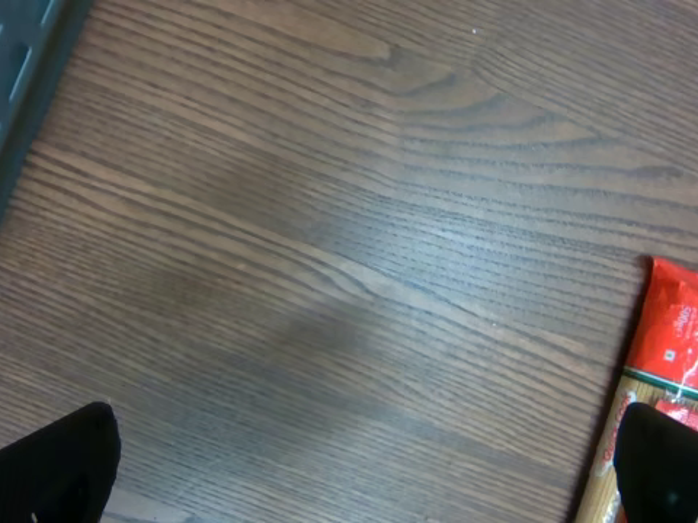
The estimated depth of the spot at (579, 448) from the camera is 0.270 meters.
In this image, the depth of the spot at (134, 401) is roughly 0.259 meters.
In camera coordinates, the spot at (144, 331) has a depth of 0.259 meters.
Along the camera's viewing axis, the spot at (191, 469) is 0.260 meters out.
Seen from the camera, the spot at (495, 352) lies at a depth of 0.268 meters.
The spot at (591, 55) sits 0.273 meters from the camera.
